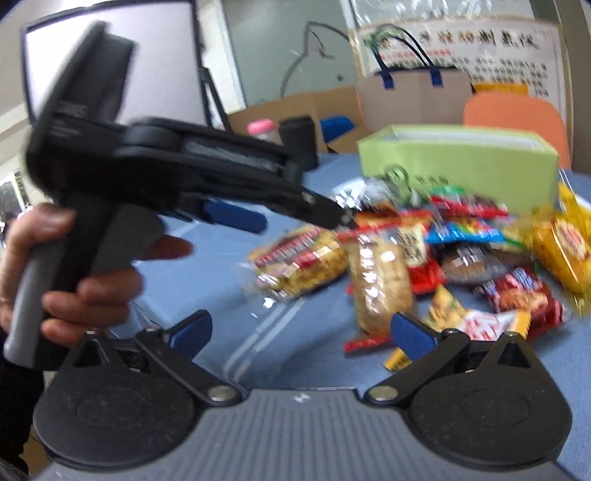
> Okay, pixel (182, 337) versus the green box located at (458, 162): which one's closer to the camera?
pixel (182, 337)
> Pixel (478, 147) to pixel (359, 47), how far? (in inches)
42.2
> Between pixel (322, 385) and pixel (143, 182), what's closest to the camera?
pixel (143, 182)
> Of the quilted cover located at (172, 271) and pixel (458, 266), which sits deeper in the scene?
Quilted cover not found.
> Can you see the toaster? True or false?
False.
